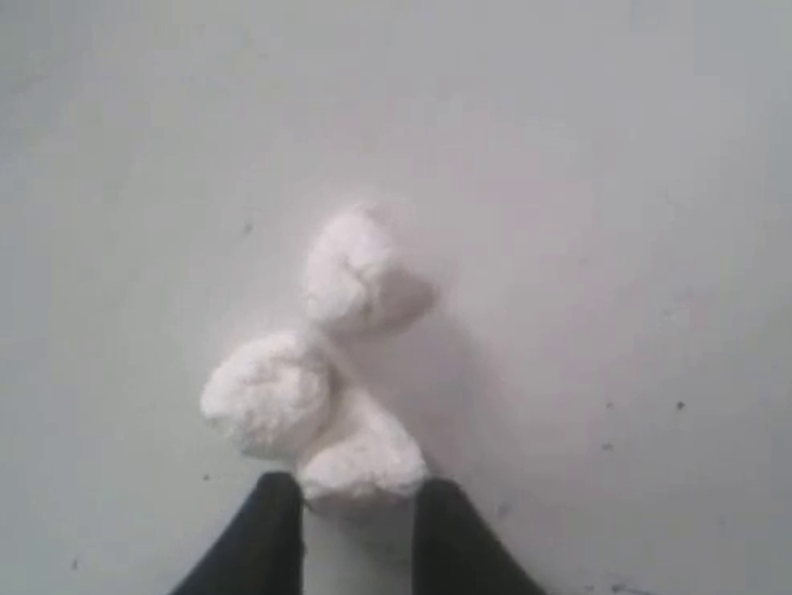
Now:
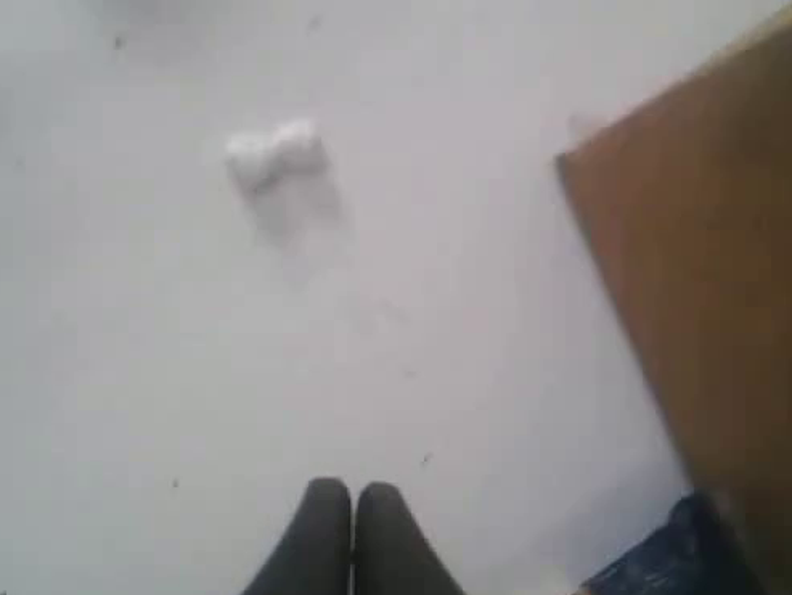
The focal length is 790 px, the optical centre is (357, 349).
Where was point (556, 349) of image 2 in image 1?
out of view
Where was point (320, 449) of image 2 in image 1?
out of view
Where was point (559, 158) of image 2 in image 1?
out of view
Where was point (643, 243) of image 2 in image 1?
out of view
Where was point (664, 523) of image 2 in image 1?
out of view
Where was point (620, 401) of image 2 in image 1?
out of view
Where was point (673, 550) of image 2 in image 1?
out of view
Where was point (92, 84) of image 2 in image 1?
out of view
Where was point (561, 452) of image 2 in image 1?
out of view
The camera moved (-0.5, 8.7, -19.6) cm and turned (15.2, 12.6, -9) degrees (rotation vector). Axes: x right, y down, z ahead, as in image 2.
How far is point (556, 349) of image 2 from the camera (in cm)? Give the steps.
Same point in image 1: out of view, so can't triangulate
Depth by eye ≈ 33.0 cm
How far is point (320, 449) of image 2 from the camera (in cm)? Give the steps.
Same point in image 1: out of view, so can't triangulate
Depth by eye ≈ 30.6 cm
